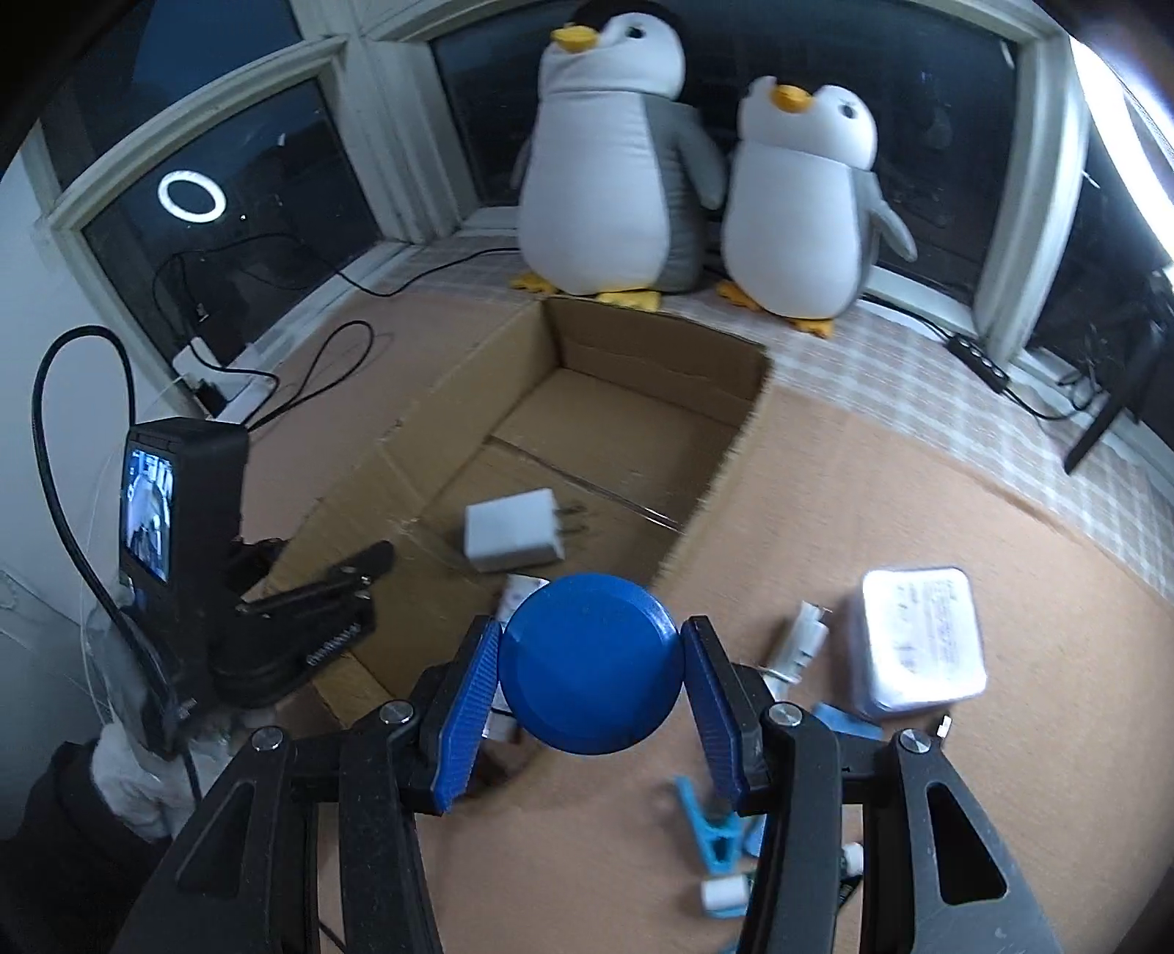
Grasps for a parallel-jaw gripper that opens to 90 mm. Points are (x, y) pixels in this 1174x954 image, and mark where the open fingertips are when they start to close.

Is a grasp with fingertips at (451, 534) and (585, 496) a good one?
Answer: Yes

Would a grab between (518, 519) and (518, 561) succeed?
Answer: No

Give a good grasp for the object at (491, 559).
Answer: [[459, 557], [580, 547]]

